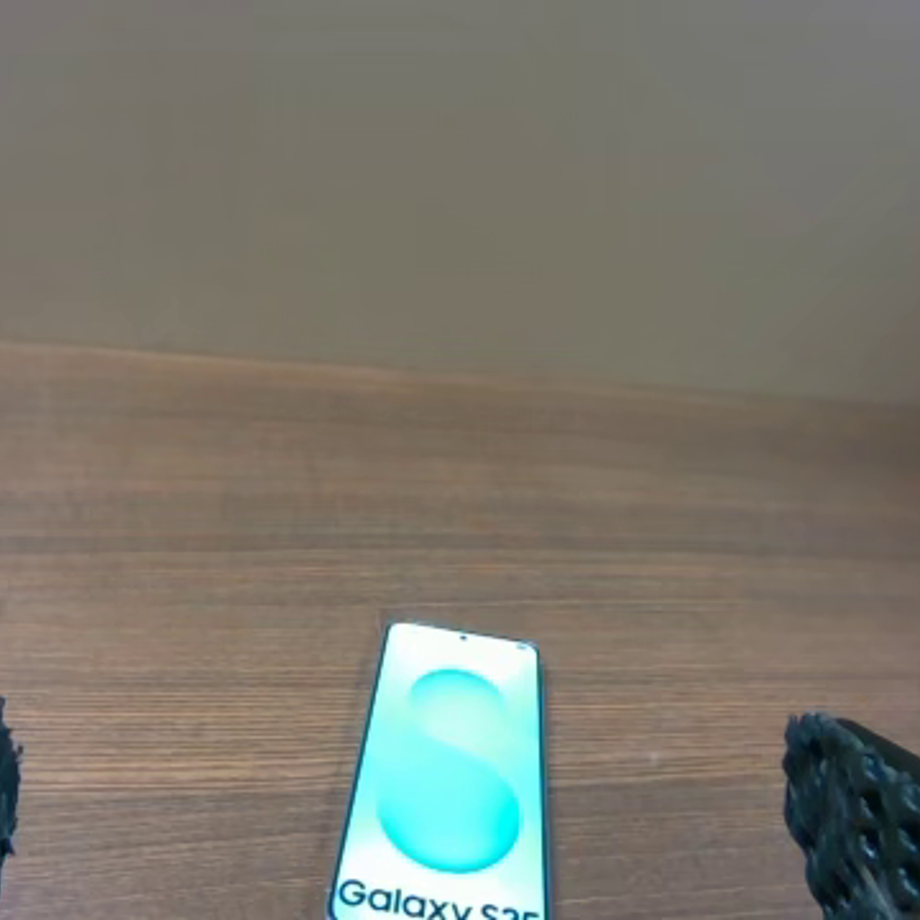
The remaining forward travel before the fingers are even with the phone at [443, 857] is 119 mm.
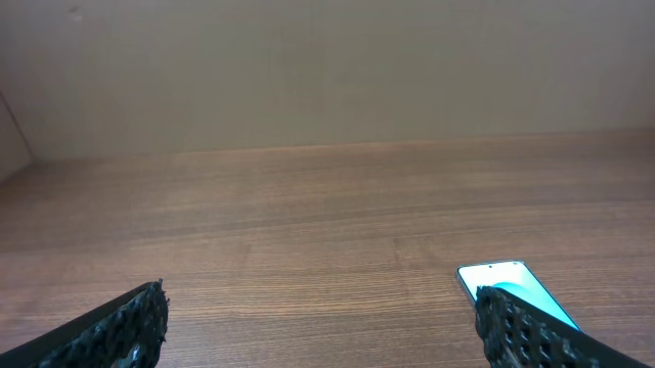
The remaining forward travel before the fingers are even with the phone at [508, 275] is 175 mm.
